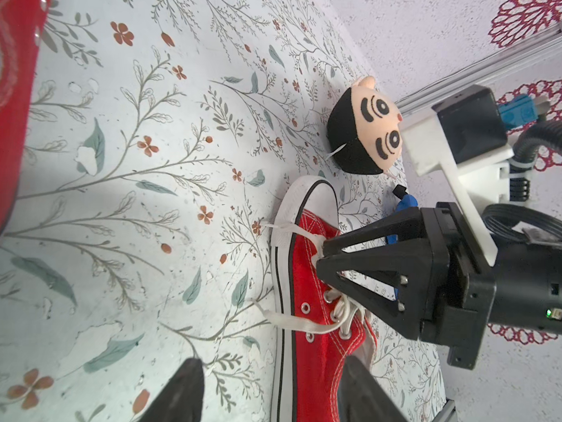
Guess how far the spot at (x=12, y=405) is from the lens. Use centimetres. Roughly 11 cm from the viewpoint.
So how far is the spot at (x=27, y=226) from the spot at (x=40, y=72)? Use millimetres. approx 79 mm
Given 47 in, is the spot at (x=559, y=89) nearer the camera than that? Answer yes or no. yes
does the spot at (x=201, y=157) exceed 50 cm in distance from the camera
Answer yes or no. no
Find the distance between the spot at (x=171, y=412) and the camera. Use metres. The camera is 0.07 m from the spot at (x=171, y=412).
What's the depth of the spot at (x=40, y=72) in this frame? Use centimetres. That's 15 cm.
